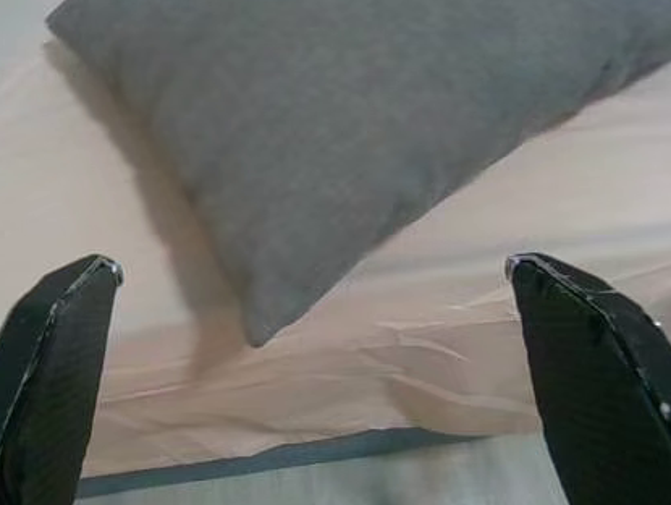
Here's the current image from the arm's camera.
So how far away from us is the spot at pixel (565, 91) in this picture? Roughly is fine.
I'd say 32 centimeters.
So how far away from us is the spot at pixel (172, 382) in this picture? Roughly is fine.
I'd say 38 centimeters.
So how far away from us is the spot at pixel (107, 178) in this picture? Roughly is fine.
I'd say 40 centimeters.
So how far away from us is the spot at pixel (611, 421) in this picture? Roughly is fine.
I'd say 9 centimeters.
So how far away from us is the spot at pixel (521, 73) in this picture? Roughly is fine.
I'd say 30 centimeters.
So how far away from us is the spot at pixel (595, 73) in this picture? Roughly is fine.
I'd say 33 centimeters.
